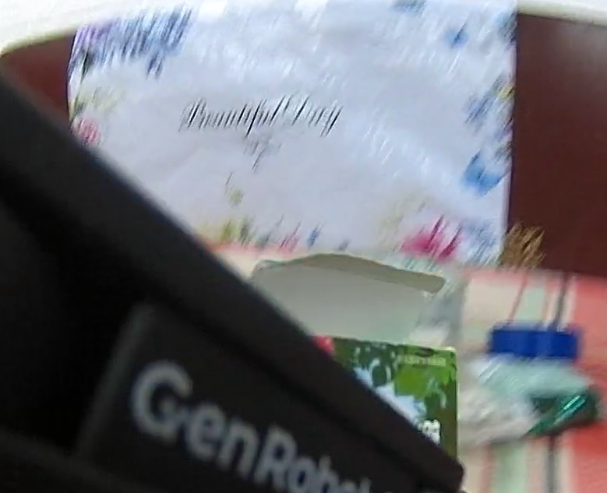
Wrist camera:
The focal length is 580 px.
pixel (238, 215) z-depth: 594 mm.
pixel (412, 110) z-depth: 506 mm.
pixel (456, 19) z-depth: 476 mm.
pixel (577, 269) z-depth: 479 mm.
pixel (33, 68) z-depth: 658 mm.
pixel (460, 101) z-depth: 489 mm.
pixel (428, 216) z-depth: 522 mm.
